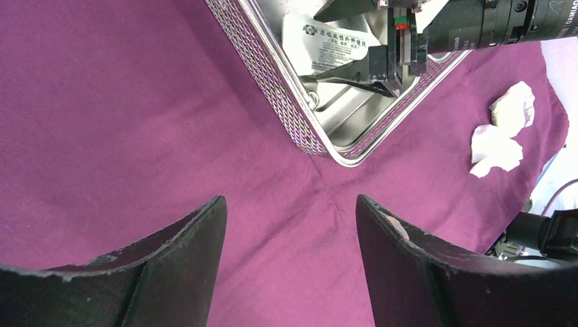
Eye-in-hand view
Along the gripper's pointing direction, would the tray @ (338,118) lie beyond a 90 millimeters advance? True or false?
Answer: true
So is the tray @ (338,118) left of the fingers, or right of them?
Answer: right
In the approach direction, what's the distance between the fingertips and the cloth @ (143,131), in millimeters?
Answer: 89
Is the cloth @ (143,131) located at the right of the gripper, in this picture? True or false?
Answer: false
